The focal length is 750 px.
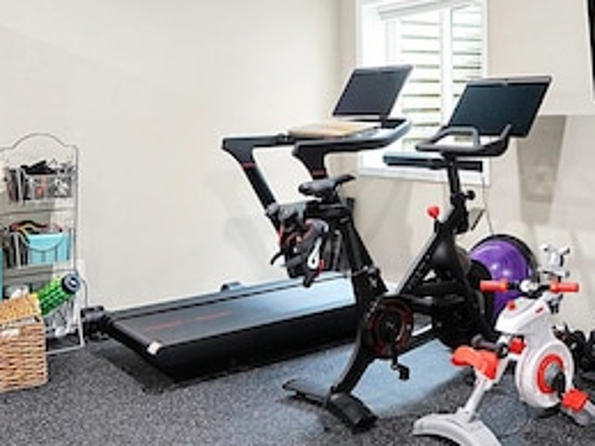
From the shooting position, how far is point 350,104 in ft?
14.6

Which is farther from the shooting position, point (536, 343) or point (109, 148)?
point (109, 148)

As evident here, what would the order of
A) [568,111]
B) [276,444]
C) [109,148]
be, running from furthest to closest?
1. [109,148]
2. [568,111]
3. [276,444]

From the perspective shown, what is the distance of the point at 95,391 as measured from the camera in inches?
159

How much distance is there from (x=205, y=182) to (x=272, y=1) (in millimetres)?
1457

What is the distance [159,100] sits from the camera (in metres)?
5.22

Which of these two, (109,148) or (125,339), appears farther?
(109,148)

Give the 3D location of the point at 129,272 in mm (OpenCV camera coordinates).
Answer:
(-1098, 304, 5256)

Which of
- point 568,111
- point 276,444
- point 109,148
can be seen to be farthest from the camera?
point 109,148

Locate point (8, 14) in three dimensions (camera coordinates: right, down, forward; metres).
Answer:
(-1.75, -1.28, 4.66)

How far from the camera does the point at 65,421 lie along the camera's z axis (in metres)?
3.69

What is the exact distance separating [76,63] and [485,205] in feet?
9.11

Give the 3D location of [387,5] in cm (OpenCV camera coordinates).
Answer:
(67, -163, 546)

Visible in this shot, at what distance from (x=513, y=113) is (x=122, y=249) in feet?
9.03

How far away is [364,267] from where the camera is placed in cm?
364

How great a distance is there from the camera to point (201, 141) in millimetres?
5420

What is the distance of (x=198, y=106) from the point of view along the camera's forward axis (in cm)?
538

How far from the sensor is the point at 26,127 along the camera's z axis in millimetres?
4829

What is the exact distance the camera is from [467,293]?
3704 mm

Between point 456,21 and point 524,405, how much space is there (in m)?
2.69

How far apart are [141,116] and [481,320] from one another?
106 inches

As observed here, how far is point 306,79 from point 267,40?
1.48 feet

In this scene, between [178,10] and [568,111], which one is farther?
[178,10]
